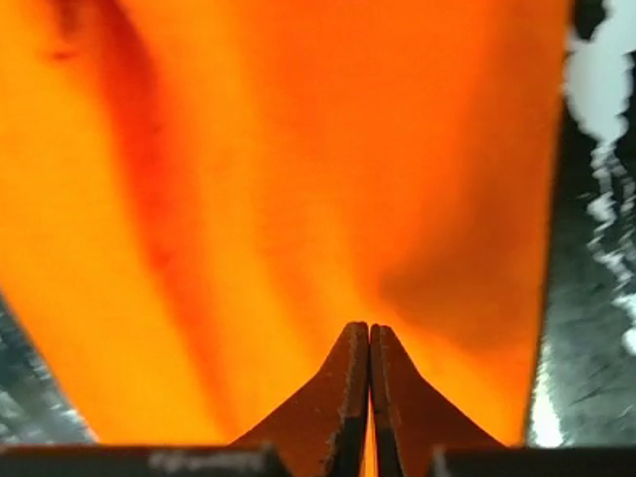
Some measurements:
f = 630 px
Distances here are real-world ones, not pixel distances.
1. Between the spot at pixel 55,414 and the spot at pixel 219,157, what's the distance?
They're about 10.2in apart.
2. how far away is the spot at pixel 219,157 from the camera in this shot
Approximately 5.9in.
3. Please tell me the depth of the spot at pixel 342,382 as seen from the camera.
The camera is 4.1in from the spot at pixel 342,382.
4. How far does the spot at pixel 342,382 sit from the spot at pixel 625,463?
Around 2.9in.
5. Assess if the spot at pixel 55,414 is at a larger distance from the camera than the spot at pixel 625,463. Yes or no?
Yes.
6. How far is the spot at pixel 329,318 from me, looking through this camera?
It's roughly 6.4in from the lens.
